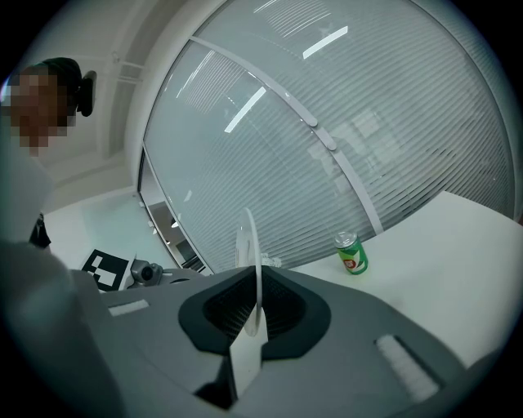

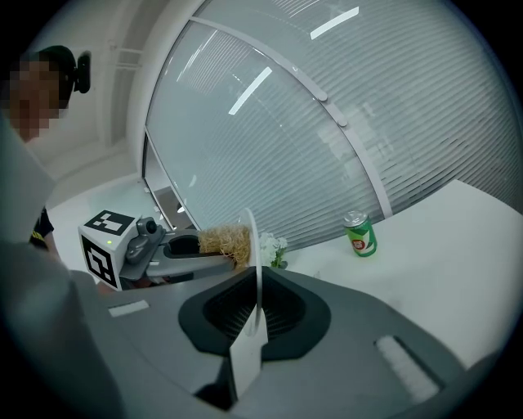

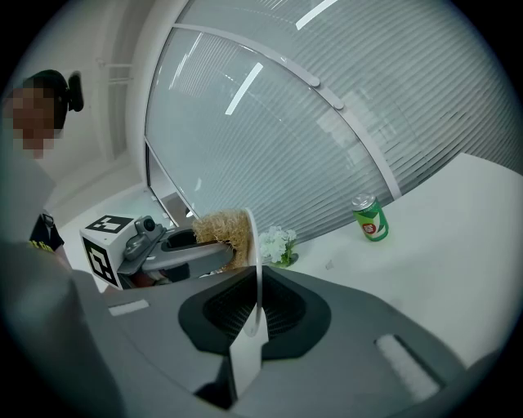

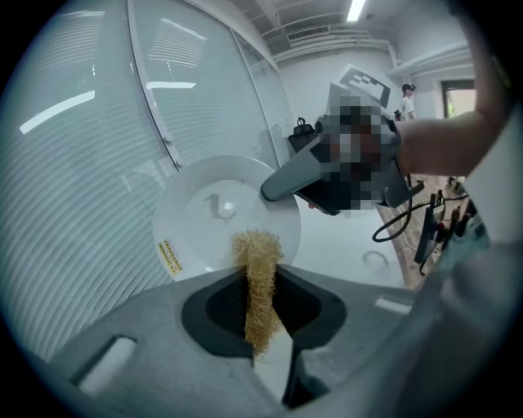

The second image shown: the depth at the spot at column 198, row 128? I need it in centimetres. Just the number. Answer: 57.1
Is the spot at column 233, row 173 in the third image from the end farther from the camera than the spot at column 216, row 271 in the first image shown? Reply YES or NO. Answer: NO.
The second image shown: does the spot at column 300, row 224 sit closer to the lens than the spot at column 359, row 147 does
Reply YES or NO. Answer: NO.
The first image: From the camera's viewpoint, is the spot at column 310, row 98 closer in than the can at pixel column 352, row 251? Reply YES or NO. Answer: NO.
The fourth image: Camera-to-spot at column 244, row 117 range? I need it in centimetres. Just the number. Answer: 78.8
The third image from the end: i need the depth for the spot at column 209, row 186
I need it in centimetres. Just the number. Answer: 69.6
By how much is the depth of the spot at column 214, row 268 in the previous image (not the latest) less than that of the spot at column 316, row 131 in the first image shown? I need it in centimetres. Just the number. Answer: 22.1
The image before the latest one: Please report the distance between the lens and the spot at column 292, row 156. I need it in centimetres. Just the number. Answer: 42.1
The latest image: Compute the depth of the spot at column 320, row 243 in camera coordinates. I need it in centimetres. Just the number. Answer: 32.8
